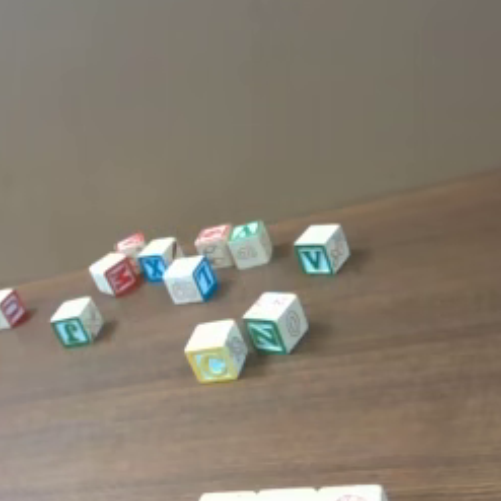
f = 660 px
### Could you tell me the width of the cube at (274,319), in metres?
Maybe 0.042 meters.

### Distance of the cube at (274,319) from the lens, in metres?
I'd say 0.441 meters.

